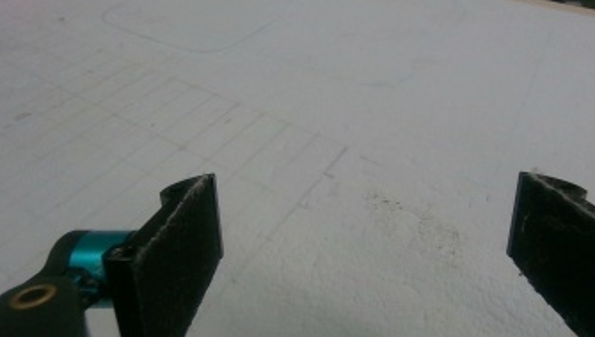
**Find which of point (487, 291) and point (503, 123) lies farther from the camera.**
Point (503, 123) is further.

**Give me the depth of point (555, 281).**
It's 7.7 cm away.

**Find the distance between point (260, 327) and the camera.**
Somewhere near 14.2 cm.

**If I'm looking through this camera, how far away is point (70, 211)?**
It's 18.9 cm away.

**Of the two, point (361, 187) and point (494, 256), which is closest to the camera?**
Point (494, 256).

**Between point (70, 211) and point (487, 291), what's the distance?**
It's about 19.0 cm.

